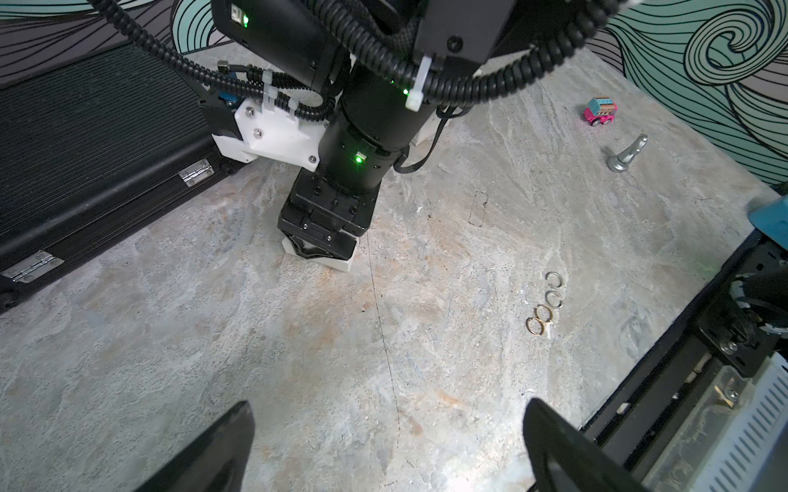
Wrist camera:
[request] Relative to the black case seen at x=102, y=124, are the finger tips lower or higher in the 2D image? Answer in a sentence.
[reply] The finger tips are lower in the 2D image.
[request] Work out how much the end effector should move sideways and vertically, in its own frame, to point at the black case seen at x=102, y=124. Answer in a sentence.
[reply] The alignment correction needed for the black case seen at x=102, y=124 in the gripper's frame is 31.1 cm left and 6.9 cm up.
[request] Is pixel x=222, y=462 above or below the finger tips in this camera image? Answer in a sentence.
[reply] Pixel x=222, y=462 appears below the finger tips in the camera image.
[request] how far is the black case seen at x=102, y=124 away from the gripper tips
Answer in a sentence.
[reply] The gap from the gripper tips to the black case is around 41.3 cm.
